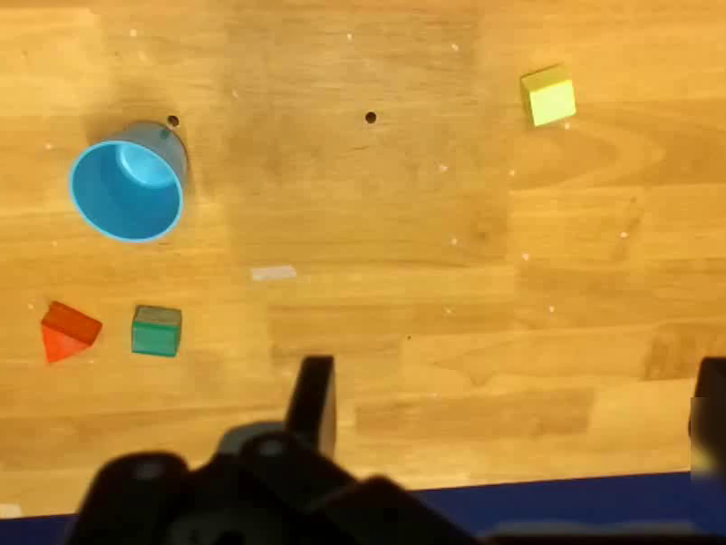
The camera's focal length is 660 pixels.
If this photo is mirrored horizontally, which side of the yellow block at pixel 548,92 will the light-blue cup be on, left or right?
right
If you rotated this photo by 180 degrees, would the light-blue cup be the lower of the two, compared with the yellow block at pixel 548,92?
no
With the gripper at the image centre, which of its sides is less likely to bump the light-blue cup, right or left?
right
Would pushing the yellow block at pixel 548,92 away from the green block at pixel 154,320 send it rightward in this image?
yes
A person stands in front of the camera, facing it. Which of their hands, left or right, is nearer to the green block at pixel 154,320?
right
